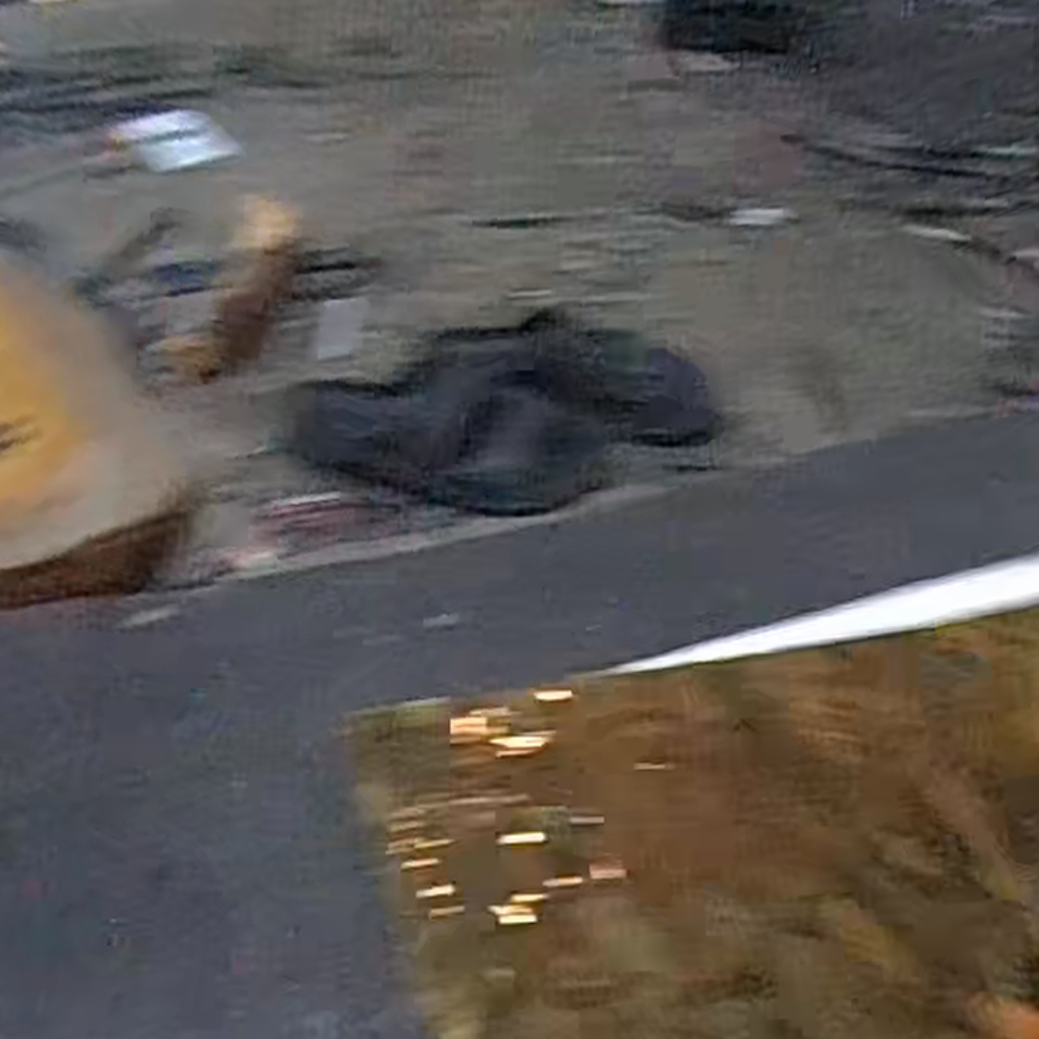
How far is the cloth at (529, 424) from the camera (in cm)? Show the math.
Edge pixels: (298, 458), (702, 371)
Actual span ≈ 37.3 cm
Span in the image = √((702 - 298)² + (458 - 371)²) = 413 px
Focal length ≈ 1170 px
Distance from the camera = focal length · actual span / span in the image = 1170 · 37.3 / 413 = 105.7 cm
